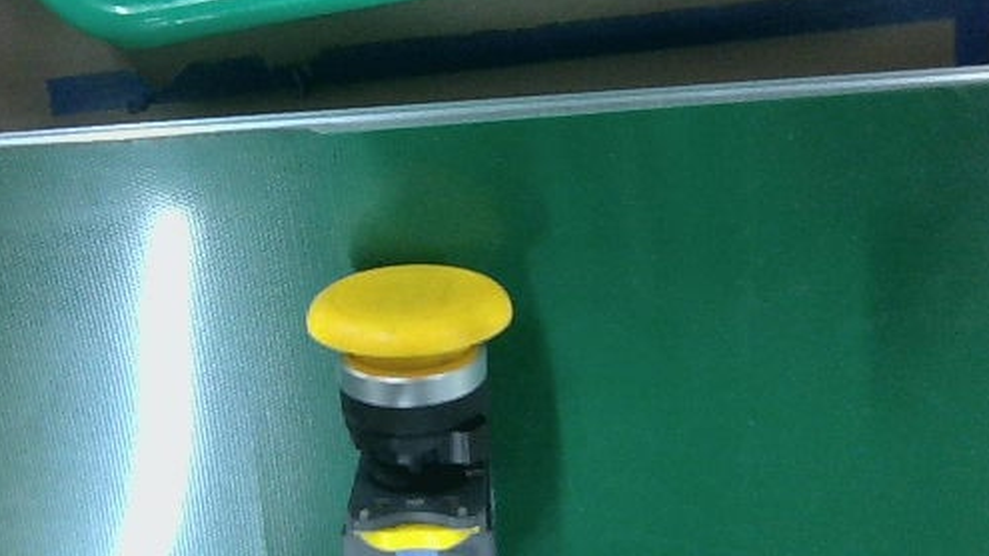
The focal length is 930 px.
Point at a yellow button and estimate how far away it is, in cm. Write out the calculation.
Position in the image: (394, 317)
Endpoints: (308, 317), (510, 317)
Apparent size = 510 - 308 = 202 px
Actual size ≈ 3.9 cm
Distance = focal length · actual size / apparent size = 930 · 3.9 / 202 = 18.0 cm
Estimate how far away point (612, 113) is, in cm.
18.6
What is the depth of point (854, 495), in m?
0.206
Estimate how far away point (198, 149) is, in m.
0.188
